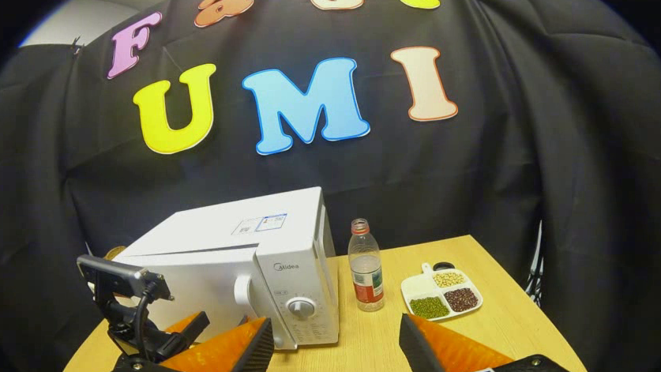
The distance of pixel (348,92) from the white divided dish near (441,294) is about 64.8cm.
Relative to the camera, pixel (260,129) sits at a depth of 72.3cm.
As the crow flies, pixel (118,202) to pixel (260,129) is 61.0cm.
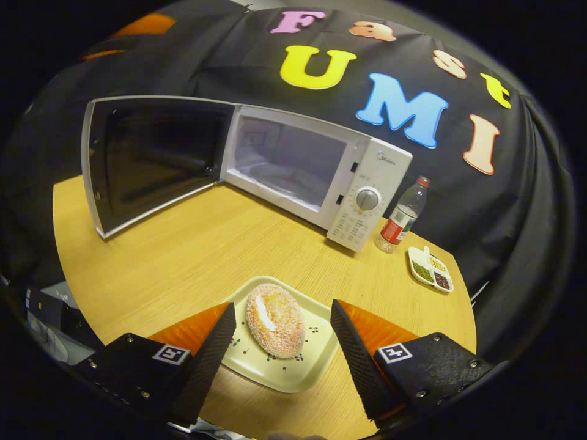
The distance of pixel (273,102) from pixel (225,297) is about 86.9cm.
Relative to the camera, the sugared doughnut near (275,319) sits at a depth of 19.1cm.
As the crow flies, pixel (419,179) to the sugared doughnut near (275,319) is 42.9cm.
